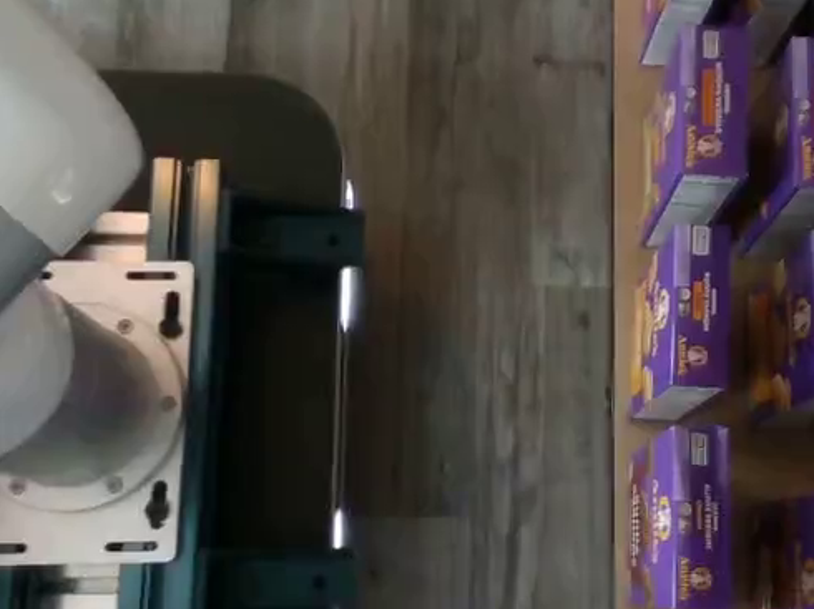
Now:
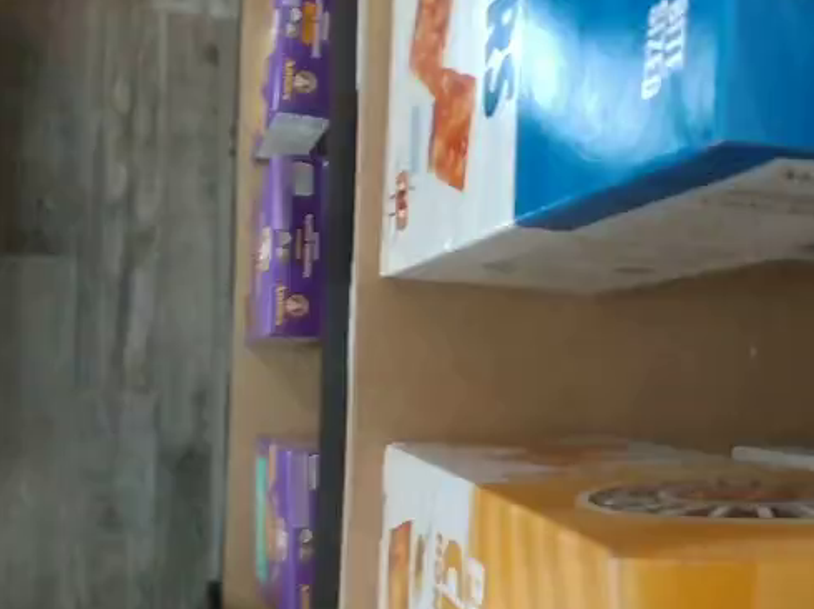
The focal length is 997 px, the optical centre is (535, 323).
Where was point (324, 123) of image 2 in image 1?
[714, 392]
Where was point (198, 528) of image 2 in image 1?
out of view
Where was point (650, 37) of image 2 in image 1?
out of view
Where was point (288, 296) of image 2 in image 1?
[691, 569]
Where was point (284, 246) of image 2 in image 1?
[686, 517]
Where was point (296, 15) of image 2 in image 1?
[686, 295]
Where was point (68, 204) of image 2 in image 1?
[464, 468]
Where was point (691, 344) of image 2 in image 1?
out of view
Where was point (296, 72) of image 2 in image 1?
[689, 347]
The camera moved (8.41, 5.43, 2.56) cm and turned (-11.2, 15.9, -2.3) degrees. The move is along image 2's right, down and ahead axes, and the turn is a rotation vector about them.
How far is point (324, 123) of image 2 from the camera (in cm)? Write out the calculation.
Match in image 1: (714, 392)
Lens distortion: small
Corrected for the turn = (714, 392) rotated by (11.2, -15.9, 2.3) degrees = (436, 197)
Parallax in x = 436 - 324 = 112 px
Pixels from centre = 436 - 535 = -99 px
Depth = (focal length * move right - pixels from centre * move ahead) / parallax = (997 * 8.41 - (-99) * 2.56) / 112 = (8384.77 - (-253.44)) / 112 = 8638.21 / 112 = 77.1 cm
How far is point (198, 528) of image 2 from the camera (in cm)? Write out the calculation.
Match in image 1: out of view, so can't triangulate
Estimated depth ~ 97.8 cm
